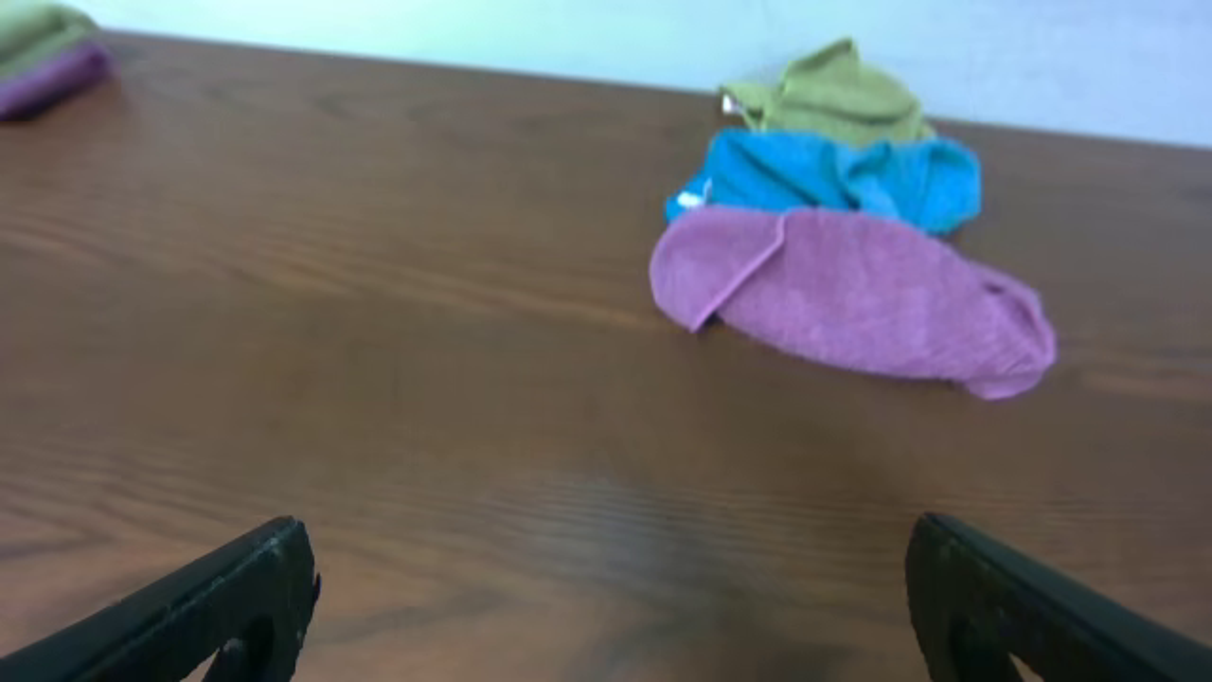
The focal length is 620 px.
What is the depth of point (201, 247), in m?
0.44
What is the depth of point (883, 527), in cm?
31.8
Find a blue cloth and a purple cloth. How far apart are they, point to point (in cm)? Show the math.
Blue cloth: pixel (781, 171), depth ~ 46.9 cm
Purple cloth: pixel (72, 69), depth ~ 56.1 cm
Offset in the image plane ~ 63.5 cm
Depth offset = 56.1 - 46.9 = 9.2 cm
Straight-line distance = sqrt(offset in the image plane**2 + depth offset**2) = sqrt(63.5**2 + 9.2**2) = 64.2 cm
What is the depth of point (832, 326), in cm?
38.4
